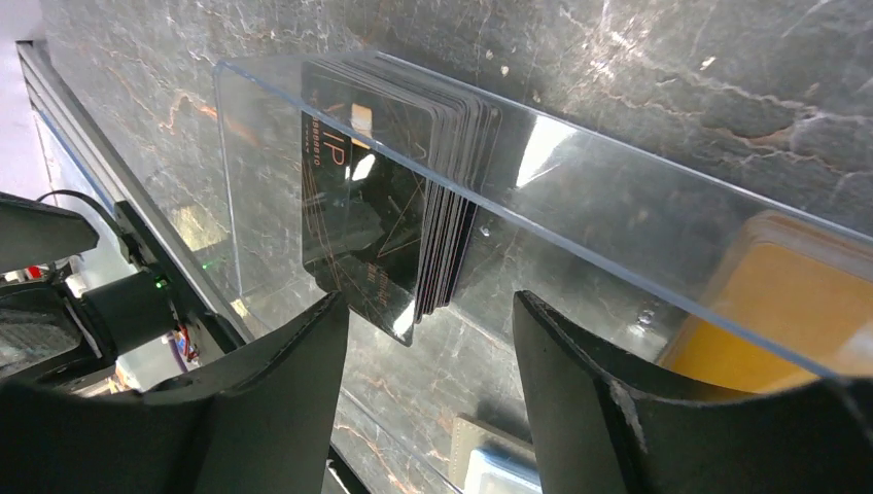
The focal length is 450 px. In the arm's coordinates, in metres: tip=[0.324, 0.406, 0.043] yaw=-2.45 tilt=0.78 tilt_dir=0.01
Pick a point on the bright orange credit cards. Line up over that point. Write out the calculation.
Bright orange credit cards: at (798, 298)
Where the gripper would land: (483, 264)
Gap right in the image ≈ 0.093 m
Gap up in the image ≈ 0.023 m (measured parallel to the ground, though from here the point appears below the landing spot)
Image right, in the arm's axes = (cos(yaw), sin(yaw)) = (cos(-2.45), sin(-2.45)) = (-0.770, -0.638)
Image up, in the arm's axes = (-sin(yaw), cos(yaw)) = (0.638, -0.770)
Move = gap right × image right + gap up × image up = 0.093 × (-0.770, -0.638) + 0.023 × (0.638, -0.770) = (-0.057, -0.077) m
Goal = tip + move = (0.324, 0.406) + (-0.057, -0.077) = (0.267, 0.329) m
Distance to move = √((-0.057)² + (-0.077)²) = 0.096 m
Lined up before moving (within 0.02 m)? 0.096 ≥ 0.02, so no
